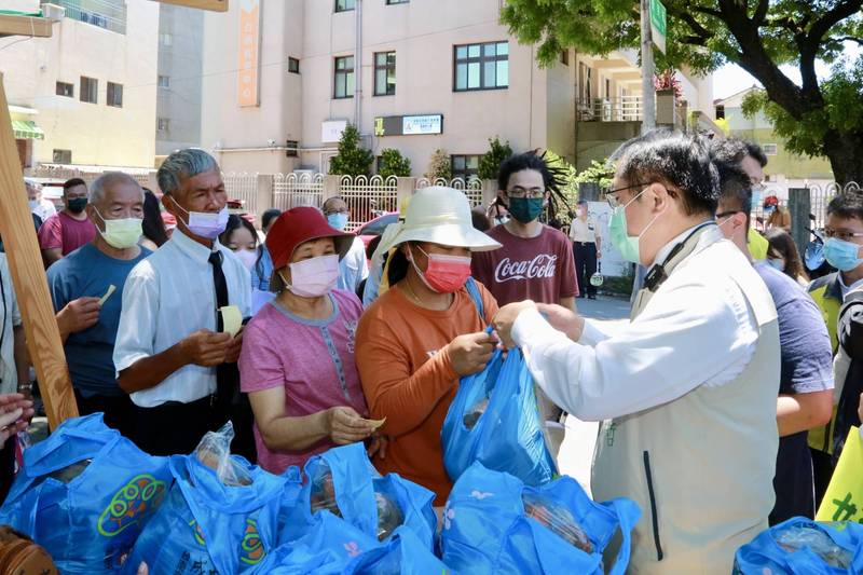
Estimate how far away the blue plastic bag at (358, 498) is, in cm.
178.9
